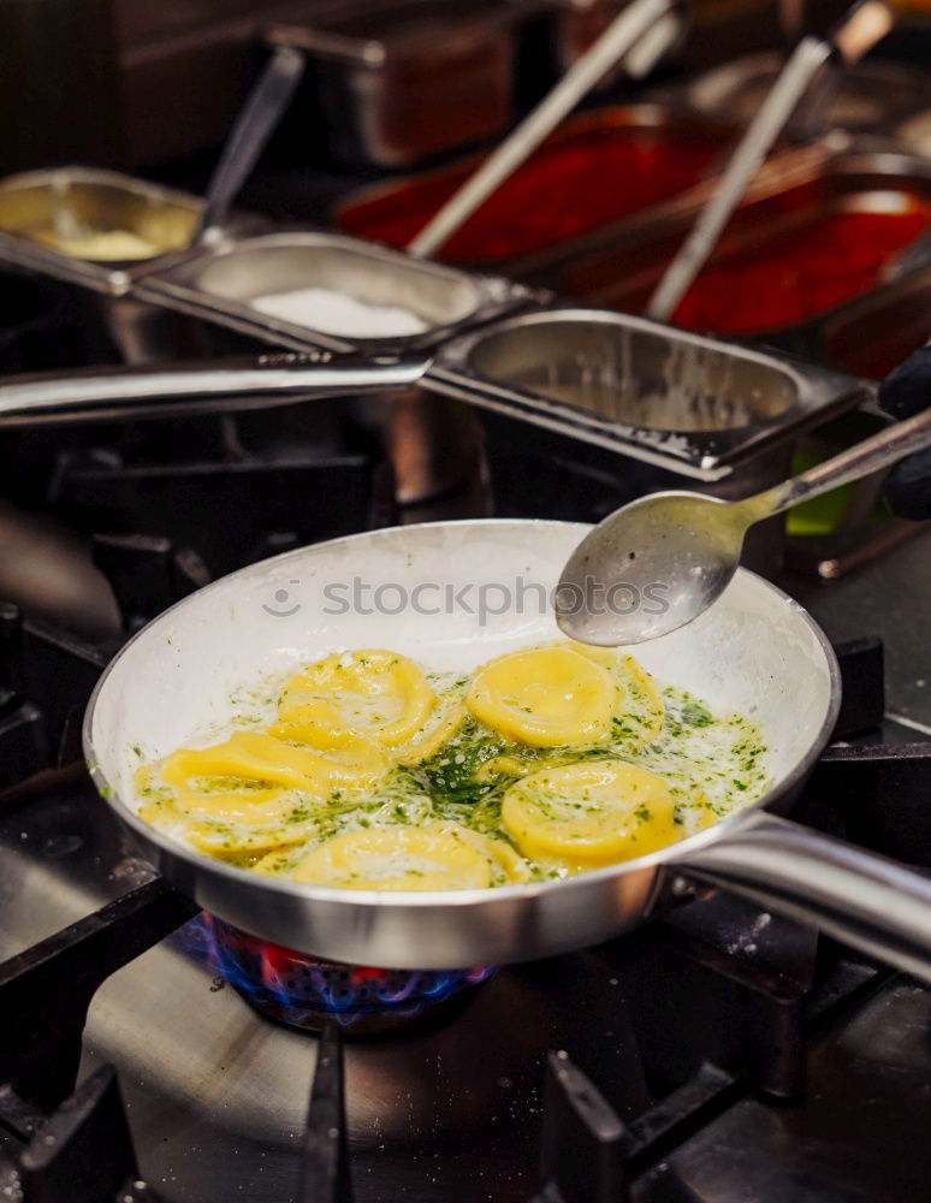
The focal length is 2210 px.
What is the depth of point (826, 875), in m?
0.604
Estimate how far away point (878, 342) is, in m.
1.142
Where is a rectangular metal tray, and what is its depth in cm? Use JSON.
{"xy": [640, 387], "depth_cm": 96.9}
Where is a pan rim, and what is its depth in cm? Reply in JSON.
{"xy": [449, 898], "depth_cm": 61.9}
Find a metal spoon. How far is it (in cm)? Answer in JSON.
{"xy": [249, 135], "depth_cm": 112.5}
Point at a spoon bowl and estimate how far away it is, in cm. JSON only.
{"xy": [650, 569], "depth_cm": 76.3}
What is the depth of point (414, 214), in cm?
130.2
